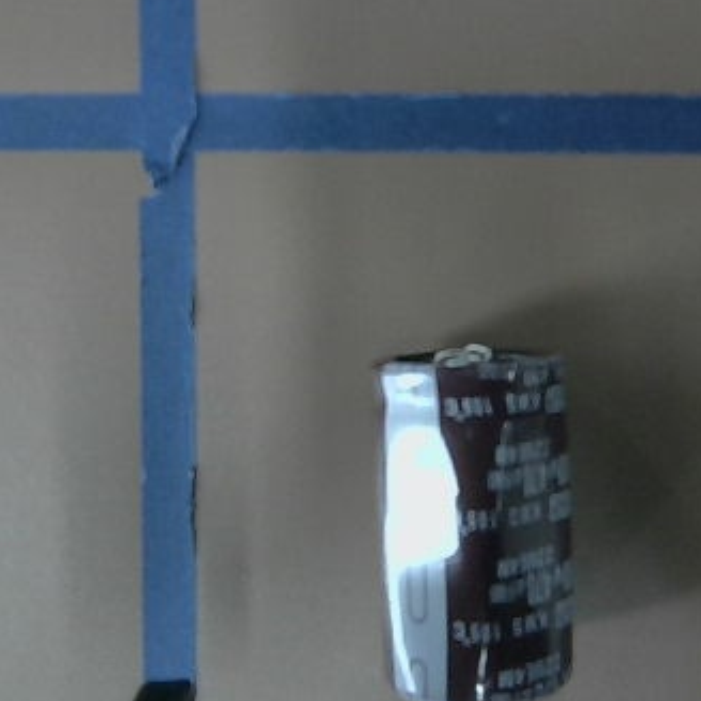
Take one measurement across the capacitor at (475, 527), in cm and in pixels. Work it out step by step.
Physical span ≈ 2.8 cm
Edges: (383, 530), (569, 525)
Span in pixels = √((569 - 383)² + (530 - 525)²) = 186 px
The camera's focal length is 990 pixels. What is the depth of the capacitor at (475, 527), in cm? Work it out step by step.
Depth = focal length × physical span / span in pixels = 990 × 2.8 / 186 = 14.9 cm
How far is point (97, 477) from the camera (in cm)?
17.9
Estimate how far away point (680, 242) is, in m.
0.167
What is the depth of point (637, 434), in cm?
17.0
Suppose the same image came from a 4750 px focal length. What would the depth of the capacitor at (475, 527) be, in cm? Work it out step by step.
Depth = focal length × physical span / span in pixels = 4750 × 2.8 / 186 = 71.5 cm
